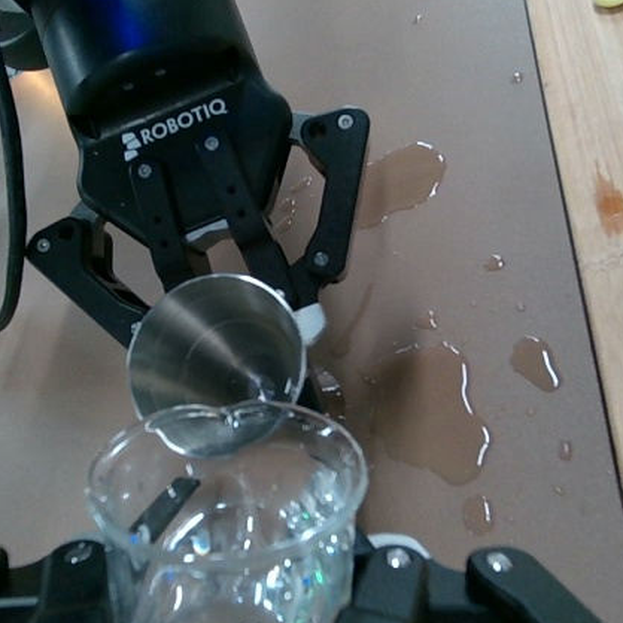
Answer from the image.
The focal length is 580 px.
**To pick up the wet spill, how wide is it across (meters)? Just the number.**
0.045

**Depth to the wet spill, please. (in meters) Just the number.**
0.251

